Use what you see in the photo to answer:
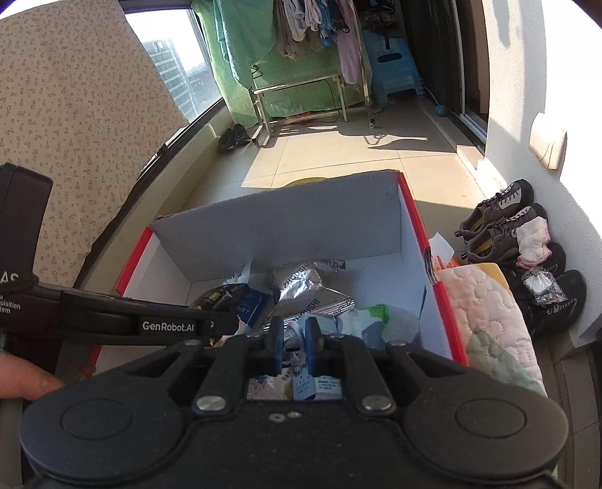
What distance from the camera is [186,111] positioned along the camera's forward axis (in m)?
1.620

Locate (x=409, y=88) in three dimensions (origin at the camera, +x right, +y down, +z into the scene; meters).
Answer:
(0.775, -1.138, 1.528)

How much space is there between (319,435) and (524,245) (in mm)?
667

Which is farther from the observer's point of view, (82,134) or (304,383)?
(82,134)

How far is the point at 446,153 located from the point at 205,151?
1348 millimetres

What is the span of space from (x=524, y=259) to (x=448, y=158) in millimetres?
769

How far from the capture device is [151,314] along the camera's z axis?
0.391ft

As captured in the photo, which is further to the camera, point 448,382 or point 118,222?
point 118,222

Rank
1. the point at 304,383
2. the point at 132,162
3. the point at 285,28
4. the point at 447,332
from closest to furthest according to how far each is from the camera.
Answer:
the point at 447,332, the point at 304,383, the point at 132,162, the point at 285,28

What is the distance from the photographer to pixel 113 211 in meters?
0.767

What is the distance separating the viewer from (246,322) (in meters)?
0.280

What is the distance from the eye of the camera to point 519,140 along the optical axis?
1.810 ft

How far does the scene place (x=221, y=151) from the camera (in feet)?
5.515

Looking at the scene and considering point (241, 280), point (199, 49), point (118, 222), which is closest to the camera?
point (241, 280)

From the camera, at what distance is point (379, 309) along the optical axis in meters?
0.209

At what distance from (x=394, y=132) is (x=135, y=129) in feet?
4.082

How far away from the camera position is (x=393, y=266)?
293 millimetres

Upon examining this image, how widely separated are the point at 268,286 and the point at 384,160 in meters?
1.068

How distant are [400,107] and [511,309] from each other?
1.748 meters

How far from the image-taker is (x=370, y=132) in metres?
1.381

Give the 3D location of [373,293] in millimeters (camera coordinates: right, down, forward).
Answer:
(80, 37, 279)

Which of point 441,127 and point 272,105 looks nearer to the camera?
point 441,127

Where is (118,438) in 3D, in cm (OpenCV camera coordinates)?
(-3.5, 3.6, 3.9)
